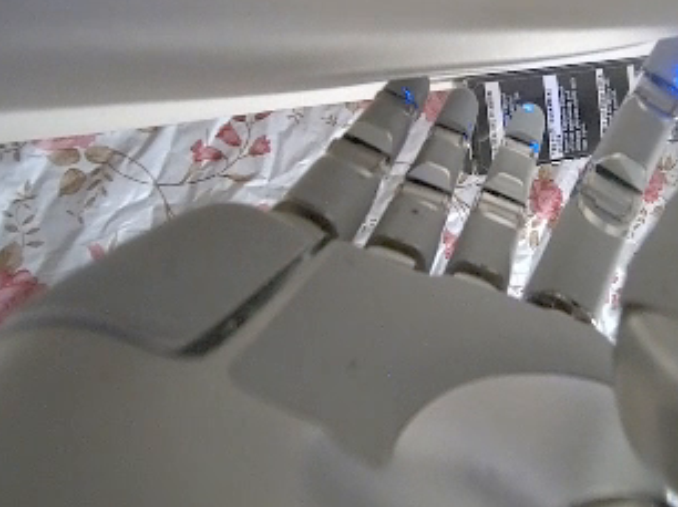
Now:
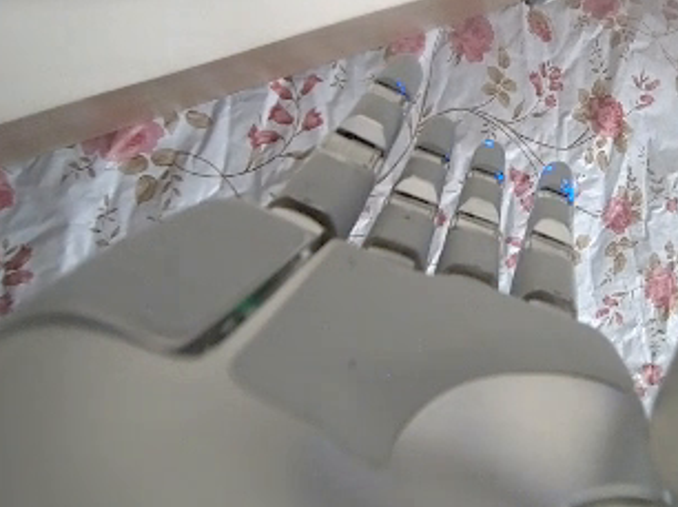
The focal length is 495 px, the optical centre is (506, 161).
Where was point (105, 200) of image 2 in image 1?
[25, 185]
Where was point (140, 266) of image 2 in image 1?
on the gripper
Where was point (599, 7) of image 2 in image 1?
hidden
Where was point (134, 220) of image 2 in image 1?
[51, 210]
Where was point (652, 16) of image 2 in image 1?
hidden
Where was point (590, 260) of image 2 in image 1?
hidden
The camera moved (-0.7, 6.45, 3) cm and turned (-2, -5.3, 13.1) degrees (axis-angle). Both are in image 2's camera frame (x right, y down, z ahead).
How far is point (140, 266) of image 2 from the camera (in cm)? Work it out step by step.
Match in image 1: it moves with the camera, so can't triangulate
Depth by eye ≈ 6.0 cm
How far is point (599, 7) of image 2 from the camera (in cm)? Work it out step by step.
Match in image 1: hidden, so can't triangulate
Depth by eye ≈ 69.7 cm
